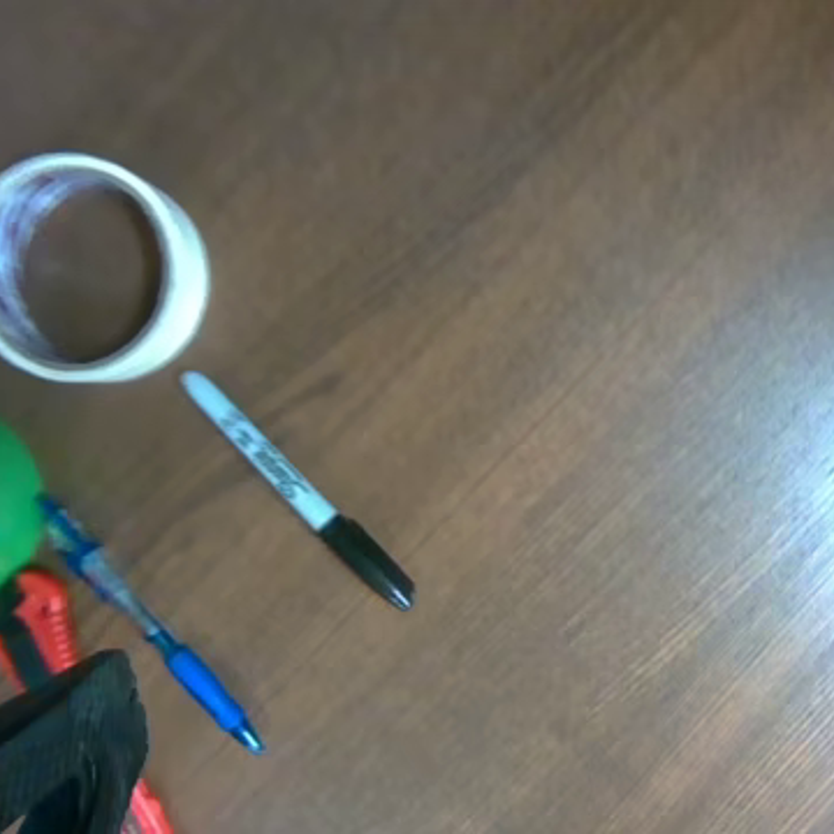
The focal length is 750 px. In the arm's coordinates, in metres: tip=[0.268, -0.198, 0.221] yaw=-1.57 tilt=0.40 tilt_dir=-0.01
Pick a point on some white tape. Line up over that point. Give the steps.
White tape: at (45, 177)
Where the gripper would land: (505, 483)
Offset right in the image: about -0.187 m
Offset up in the image: about 0.125 m
Image right, in the arm's axes = (cos(yaw), sin(yaw)) = (cos(-1.57), sin(-1.57)) = (0.001, -1.000)
Image up, in the arm's axes = (-sin(yaw), cos(yaw)) = (1.000, 0.001)
Move = offset right * image right + offset up * image up = -0.187 * (0.001, -1.000) + 0.125 * (1.000, 0.001) = (0.125, 0.187) m
Goal = tip + move = (0.268, -0.198) + (0.125, 0.187) = (0.393, -0.011) m
Distance to move = sqrt(0.125^2 + 0.187^2) = 0.225 m
Lined up before the move (within 0.02 m)? 0.225 >= 0.02, so no
